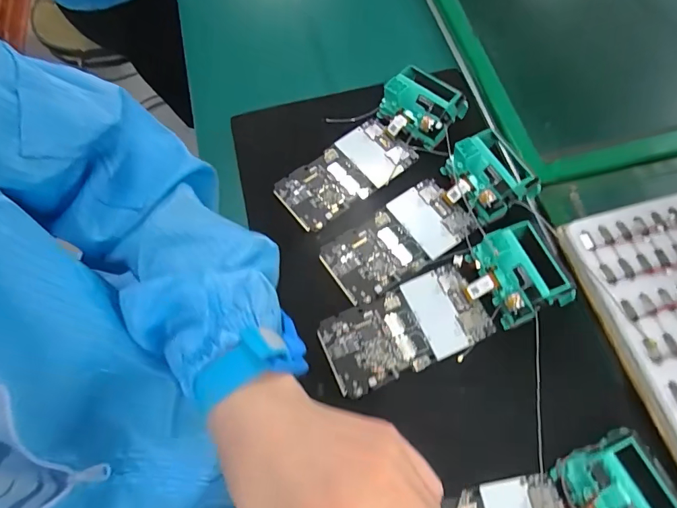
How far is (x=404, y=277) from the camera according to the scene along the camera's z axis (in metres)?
0.376

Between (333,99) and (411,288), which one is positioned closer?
(411,288)

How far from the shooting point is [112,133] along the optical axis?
0.272m

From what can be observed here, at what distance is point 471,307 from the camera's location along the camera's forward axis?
35.9 centimetres

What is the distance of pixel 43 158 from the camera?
243 mm

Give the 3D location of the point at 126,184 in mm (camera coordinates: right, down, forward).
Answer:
(-137, -45, 293)

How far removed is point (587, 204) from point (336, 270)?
0.234 metres

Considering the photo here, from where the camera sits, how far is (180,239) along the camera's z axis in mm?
284

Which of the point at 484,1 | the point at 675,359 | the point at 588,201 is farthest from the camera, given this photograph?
the point at 484,1

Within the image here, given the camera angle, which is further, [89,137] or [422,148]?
[422,148]

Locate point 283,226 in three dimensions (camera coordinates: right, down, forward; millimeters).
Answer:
(-50, -25, 411)

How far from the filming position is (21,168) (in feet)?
0.767

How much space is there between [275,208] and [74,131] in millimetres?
189

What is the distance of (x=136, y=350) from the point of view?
0.857 feet

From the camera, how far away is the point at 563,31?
707 mm

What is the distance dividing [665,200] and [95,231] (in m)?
0.423

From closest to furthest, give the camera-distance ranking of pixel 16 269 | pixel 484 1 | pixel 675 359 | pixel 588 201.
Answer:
pixel 16 269 < pixel 675 359 < pixel 588 201 < pixel 484 1

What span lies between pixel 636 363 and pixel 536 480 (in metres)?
0.109

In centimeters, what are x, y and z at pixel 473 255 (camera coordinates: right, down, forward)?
(11.4, 0.1, 37.0)

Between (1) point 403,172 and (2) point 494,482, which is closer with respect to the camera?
(2) point 494,482

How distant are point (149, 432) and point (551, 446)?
11.15 inches

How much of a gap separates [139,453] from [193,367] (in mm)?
111

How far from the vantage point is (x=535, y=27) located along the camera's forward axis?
70.6cm
